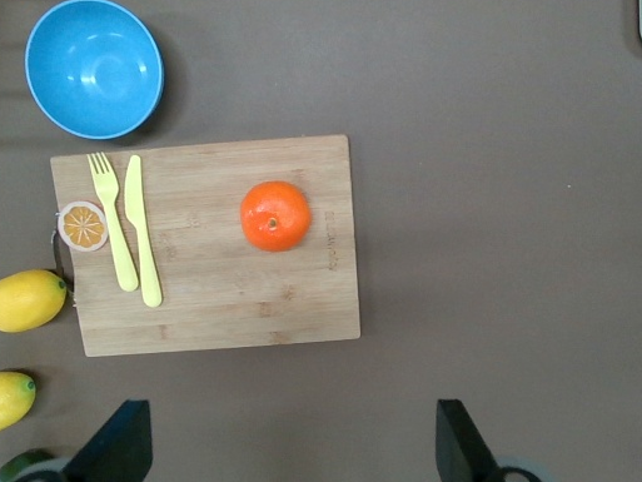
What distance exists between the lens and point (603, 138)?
1.778 feet

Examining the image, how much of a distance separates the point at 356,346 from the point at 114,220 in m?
0.316

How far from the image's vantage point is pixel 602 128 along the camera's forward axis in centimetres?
53.9

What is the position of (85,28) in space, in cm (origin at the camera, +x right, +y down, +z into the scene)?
(-24.2, -21.9, 49.2)

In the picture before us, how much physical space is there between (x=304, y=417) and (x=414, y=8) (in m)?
0.498

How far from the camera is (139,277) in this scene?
558 millimetres

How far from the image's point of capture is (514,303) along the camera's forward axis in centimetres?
58.2

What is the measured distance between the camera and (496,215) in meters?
0.560

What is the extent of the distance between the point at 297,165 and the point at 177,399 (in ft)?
1.075

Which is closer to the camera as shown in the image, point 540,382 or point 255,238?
point 255,238

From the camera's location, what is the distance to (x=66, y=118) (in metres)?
0.494

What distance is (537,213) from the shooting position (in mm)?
560

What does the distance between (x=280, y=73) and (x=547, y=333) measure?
44.2 cm

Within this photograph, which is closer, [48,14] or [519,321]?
[48,14]

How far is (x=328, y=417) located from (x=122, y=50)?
0.489m

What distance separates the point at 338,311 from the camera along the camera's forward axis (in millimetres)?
571

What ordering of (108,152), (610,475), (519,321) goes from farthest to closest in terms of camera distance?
(610,475) > (519,321) > (108,152)

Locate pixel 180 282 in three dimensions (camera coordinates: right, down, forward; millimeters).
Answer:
(-162, 48, 563)

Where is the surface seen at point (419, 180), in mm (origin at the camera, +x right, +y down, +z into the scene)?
(113, -69, 552)

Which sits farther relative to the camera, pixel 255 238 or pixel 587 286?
pixel 587 286

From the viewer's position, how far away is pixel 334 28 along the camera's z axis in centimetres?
51.7

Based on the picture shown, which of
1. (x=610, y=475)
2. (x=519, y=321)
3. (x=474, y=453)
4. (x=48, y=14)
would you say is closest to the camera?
(x=474, y=453)

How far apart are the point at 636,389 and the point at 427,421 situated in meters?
0.266
